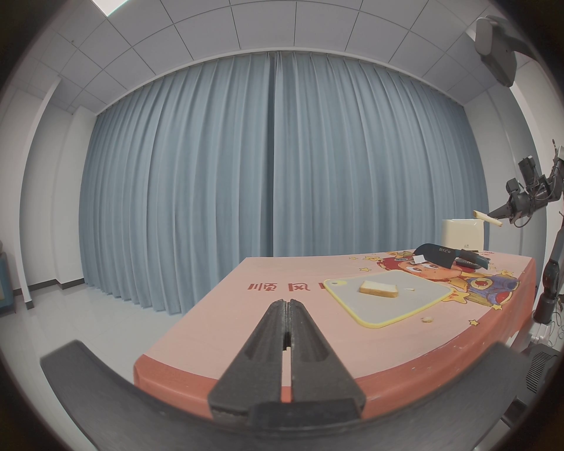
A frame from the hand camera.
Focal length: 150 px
(1) Estimate the camera's range to point <344, 345>.
A. 32.6 centimetres
B. 15.4 centimetres
Solution: B
(2) Estimate the camera's range to point <362, 161>.
A. 115.5 centimetres
B. 398.9 centimetres
C. 214.7 centimetres
D. 62.2 centimetres
Solution: A
(3) Estimate the camera's range to point <223, 176>.
A. 524.1 centimetres
B. 116.7 centimetres
C. 55.1 centimetres
D. 247.3 centimetres
Solution: B
(4) Estimate the camera's range to point <158, 217>.
A. 227.5 centimetres
B. 116.4 centimetres
Solution: B
